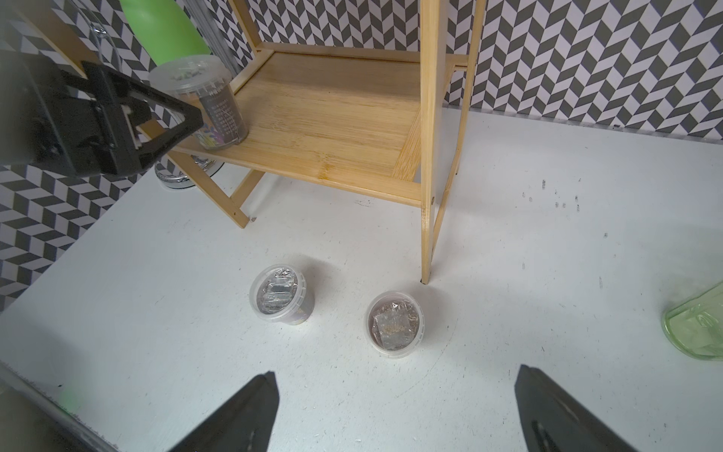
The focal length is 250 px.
1. teleop check: sideways distance from claw to the seed container at pixel (203, 97), in metres? Tell me briefly.
0.177 meters to the left, approximately.
2. What's the approach-axis offset to the seed container at pixel (203, 97) from the fingertips, in metres? Tell me briefly.
I'd say 0.214 meters.
3. What's the vertical misalignment between the gripper heading and the seed container at pixel (203, 97), seen in the wrist cam, in metres? Tell me briefly.
That's 0.092 meters up, gripper frame.
